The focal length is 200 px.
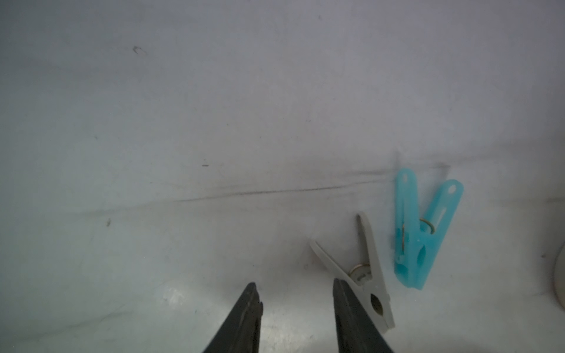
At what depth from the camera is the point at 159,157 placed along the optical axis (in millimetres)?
104

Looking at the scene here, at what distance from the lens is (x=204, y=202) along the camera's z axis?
10.7 cm

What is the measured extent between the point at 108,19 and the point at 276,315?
168 millimetres

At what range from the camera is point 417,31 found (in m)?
0.12

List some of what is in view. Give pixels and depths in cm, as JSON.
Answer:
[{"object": "grey clothespin", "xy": [363, 275], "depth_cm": 10.9}, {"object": "teal-blue clothespin", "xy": [421, 232], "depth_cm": 11.0}]

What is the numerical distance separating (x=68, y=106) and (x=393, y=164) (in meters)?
0.17

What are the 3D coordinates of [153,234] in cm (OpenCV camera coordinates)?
(-7.2, 2.9, 10.4)

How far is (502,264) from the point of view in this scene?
0.12 metres

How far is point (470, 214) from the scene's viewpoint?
118 millimetres

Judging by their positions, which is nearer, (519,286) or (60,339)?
(60,339)

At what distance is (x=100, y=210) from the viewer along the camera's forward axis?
0.333 feet

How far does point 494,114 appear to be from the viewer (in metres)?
0.12

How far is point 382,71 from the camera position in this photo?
0.11 meters

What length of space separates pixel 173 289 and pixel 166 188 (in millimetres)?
51

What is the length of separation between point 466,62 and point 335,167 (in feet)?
0.33

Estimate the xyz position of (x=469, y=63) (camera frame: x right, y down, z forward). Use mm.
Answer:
(107, -64, 118)
